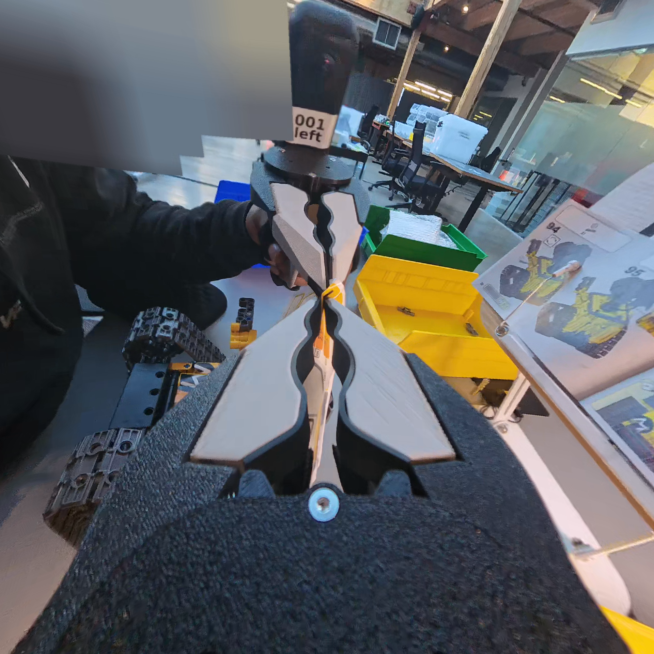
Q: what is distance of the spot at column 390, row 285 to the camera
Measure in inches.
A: 21.7 in
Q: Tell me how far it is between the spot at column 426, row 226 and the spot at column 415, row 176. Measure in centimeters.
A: 308.4 cm
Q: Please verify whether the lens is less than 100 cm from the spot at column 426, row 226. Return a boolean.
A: true
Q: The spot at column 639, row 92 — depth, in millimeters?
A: 3451 mm
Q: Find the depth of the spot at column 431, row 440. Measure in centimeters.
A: 6.7 cm
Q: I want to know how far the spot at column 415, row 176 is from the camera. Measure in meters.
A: 3.288 m
